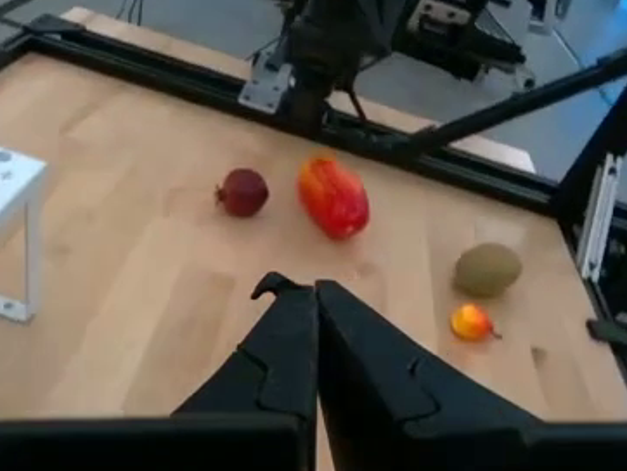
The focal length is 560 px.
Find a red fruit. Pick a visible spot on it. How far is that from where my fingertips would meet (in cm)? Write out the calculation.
Where the fingertips would meet: pixel (309, 299), depth ≈ 11.0 cm
Red fruit: pixel (243, 193), depth ≈ 54.9 cm
Forward = object depth − fingertip depth = 54.9 − 11.0 = 43.9 cm
Right of the fingertips ≈ -2.4 cm
Down from the fingertips ≈ -2.7 cm
Total distance = √(forward² + right² + down²) = √(43.9² + (-2.4)² + (-2.7)²) = 44.0 cm
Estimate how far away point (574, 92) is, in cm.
63.7
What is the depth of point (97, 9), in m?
3.013
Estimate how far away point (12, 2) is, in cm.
283.2
